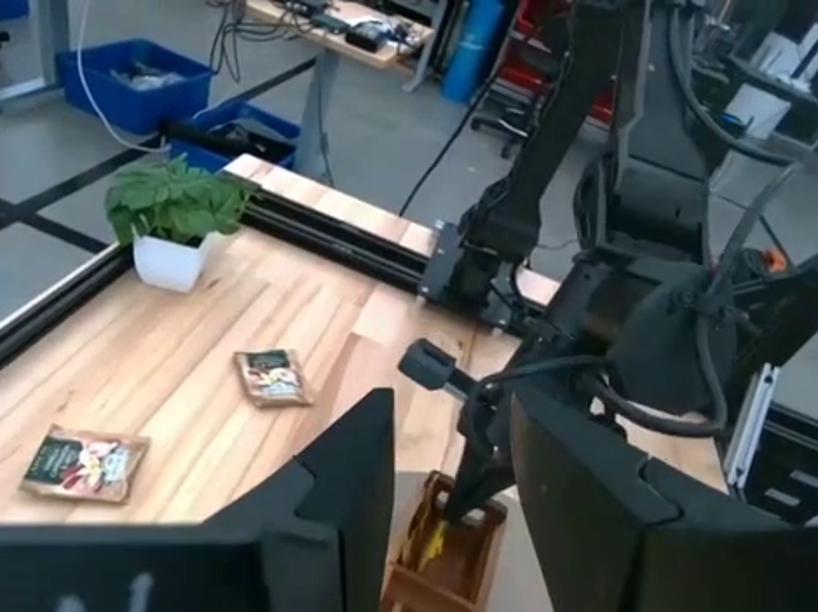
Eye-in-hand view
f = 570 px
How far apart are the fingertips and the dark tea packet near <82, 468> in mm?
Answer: Distance is 417 millimeters.
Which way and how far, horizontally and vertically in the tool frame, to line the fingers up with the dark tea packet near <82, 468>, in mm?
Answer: Move 255 millimeters left and 197 millimeters down.
